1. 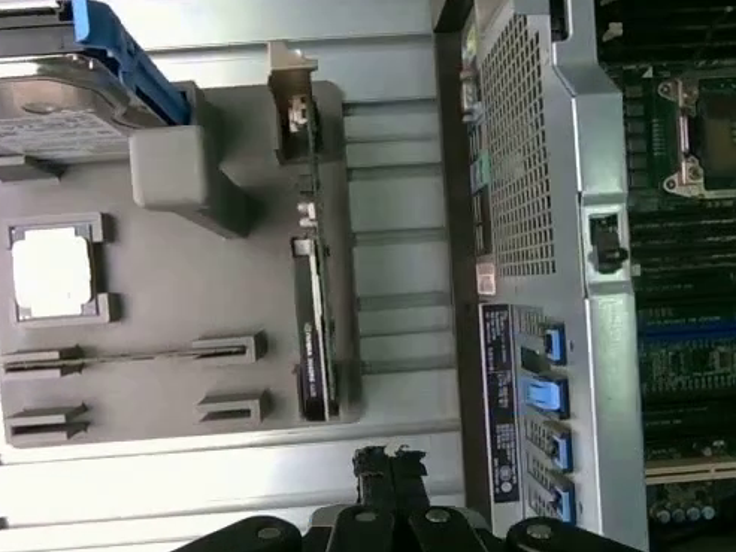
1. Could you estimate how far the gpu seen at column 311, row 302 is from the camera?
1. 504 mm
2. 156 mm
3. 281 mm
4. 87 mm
3
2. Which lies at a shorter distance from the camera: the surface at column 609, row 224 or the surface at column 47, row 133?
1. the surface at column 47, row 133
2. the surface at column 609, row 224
2
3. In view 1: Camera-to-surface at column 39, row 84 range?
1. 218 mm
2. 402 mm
1
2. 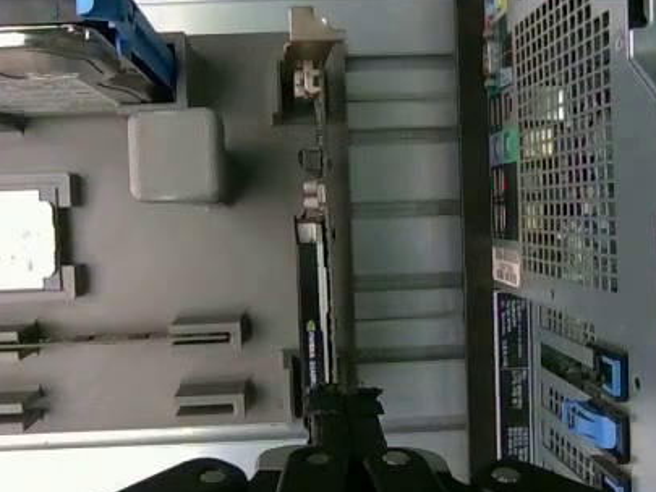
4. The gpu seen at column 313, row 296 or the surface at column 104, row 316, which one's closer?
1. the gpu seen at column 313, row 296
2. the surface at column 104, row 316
1
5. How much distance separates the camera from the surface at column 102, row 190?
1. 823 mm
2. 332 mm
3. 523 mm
2
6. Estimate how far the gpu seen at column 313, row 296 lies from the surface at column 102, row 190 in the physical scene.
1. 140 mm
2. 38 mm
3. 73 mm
1
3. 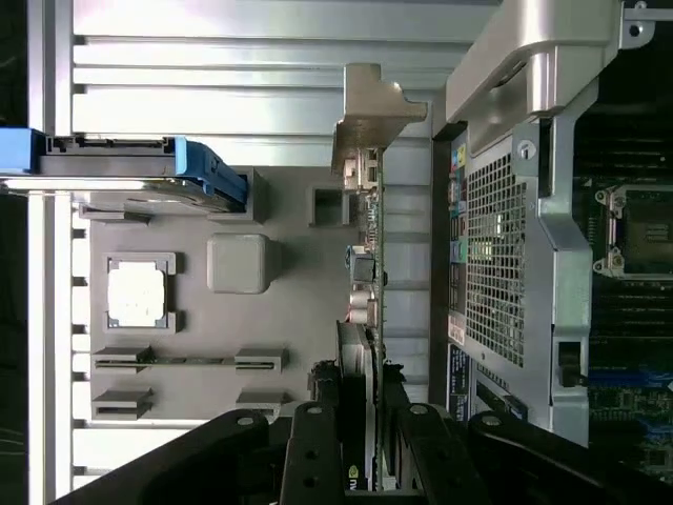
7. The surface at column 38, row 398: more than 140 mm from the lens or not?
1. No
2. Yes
2
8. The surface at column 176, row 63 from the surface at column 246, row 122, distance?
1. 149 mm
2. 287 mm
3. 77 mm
3
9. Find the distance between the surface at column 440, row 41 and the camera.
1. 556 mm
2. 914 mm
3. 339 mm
3
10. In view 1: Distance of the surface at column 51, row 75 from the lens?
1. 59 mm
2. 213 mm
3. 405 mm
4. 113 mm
2
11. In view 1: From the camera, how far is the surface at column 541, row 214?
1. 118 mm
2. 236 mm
2
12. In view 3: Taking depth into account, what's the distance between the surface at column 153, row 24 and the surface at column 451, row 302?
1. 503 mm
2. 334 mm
2
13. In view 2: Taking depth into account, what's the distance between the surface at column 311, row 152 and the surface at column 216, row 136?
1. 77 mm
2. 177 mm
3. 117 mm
1
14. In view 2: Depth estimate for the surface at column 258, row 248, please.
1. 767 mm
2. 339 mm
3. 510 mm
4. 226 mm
2
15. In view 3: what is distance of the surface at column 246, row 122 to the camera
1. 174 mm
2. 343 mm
2
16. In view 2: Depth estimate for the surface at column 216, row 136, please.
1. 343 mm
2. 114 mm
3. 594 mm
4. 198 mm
4
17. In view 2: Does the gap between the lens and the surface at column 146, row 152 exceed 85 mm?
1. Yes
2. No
1
